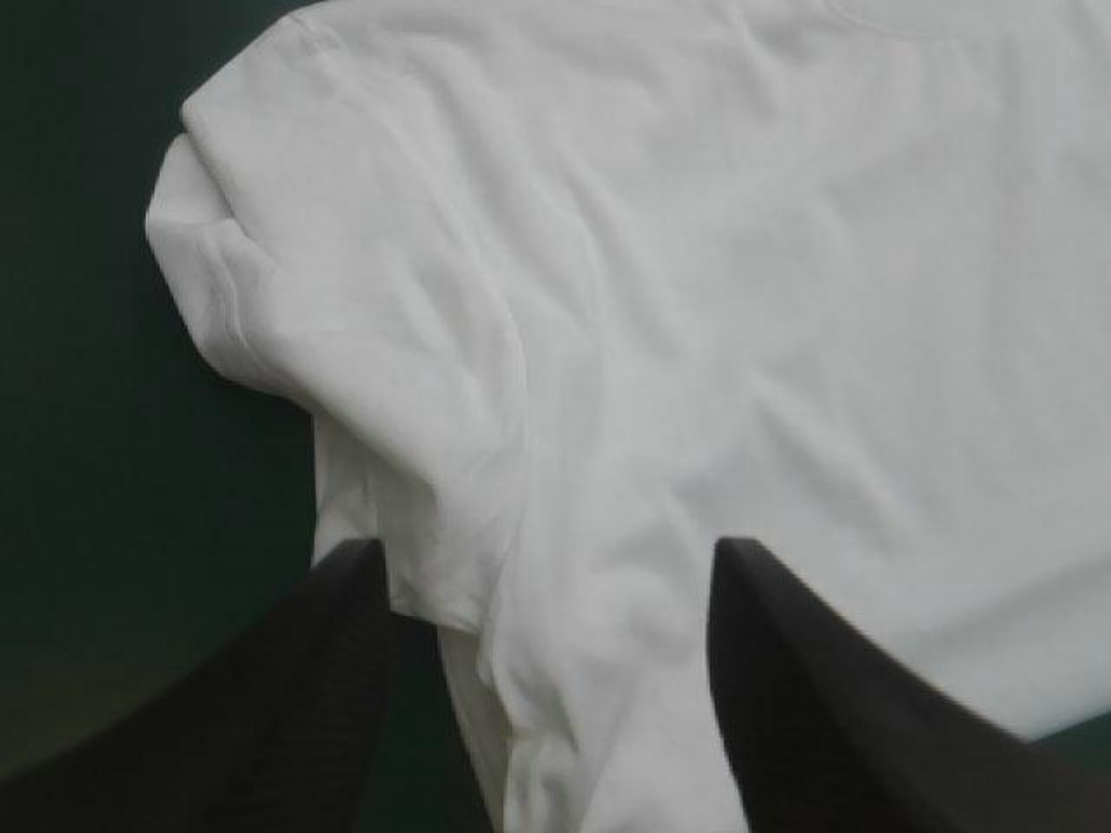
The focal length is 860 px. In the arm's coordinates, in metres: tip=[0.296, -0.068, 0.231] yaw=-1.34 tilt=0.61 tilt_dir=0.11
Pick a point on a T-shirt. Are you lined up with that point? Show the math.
T-shirt: pixel (731, 313)
Spot straight below the gripper: (523, 592)
Offset right in the picture ≈ 0.073 m
Offset up in the picture ≈ 0.088 m
Picture right, in the arm's axes = (cos(yaw), sin(yaw)) = (cos(-1.34), sin(-1.34)) = (0.229, -0.973)
Picture up, in the arm's axes = (-sin(yaw), cos(yaw)) = (0.973, 0.229)
Move = offset right × picture right + offset up × picture up = 0.073 × (0.229, -0.973) + 0.088 × (0.973, 0.229) = (0.102, -0.051) m
New position = tip + move = (0.296, -0.068) + (0.102, -0.051) = (0.398, -0.119) m
Distance to move = √(0.102² + (-0.051)²) = 0.114 m
Lined up (within 0.02 m)? 0.114 ≥ 0.02, so no
